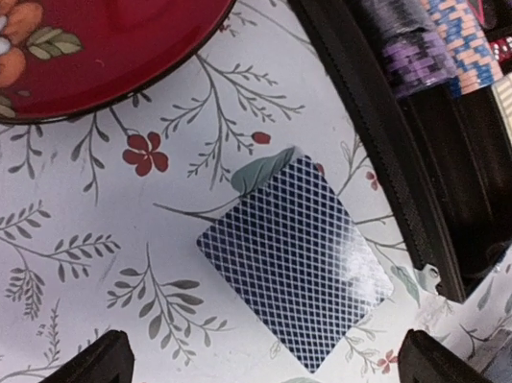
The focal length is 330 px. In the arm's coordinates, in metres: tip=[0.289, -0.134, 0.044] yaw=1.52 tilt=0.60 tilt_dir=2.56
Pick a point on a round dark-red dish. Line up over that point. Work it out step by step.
Round dark-red dish: at (66, 37)
Where the gripper would land: (235, 314)
Offset right in the image ≈ -0.076 m
Offset up in the image ≈ 0.115 m
Image right, in the arm's axes = (cos(yaw), sin(yaw)) = (cos(1.52), sin(1.52)) = (0.051, 0.999)
Image up, in the arm's axes = (-sin(yaw), cos(yaw)) = (-0.999, 0.051)
Move = offset right · image right + offset up · image up = -0.076 · (0.051, 0.999) + 0.115 · (-0.999, 0.051) = (-0.119, -0.070) m
New position = tip + move = (0.289, -0.134) + (-0.119, -0.070) = (0.170, -0.204) m
Distance to move = √((-0.119)² + (-0.070)²) = 0.138 m
Lined up already (within 0.02 m)? 0.138 ≥ 0.02, so no
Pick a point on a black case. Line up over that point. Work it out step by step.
Black case: at (461, 199)
Where the gripper would land: (235, 314)
Offset right in the image ≈ 0.124 m
Offset up in the image ≈ 0.049 m
Image right, in the arm's axes = (cos(yaw), sin(yaw)) = (cos(1.52), sin(1.52)) = (0.051, 0.999)
Image up, in the arm's axes = (-sin(yaw), cos(yaw)) = (-0.999, 0.051)
Move = offset right · image right + offset up · image up = 0.124 · (0.051, 0.999) + 0.049 · (-0.999, 0.051) = (-0.043, 0.126) m
New position = tip + move = (0.289, -0.134) + (-0.043, 0.126) = (0.246, -0.008) m
Distance to move = √((-0.043)² + 0.126²) = 0.133 m
Lined up already (within 0.02 m)? 0.133 ≥ 0.02, so no
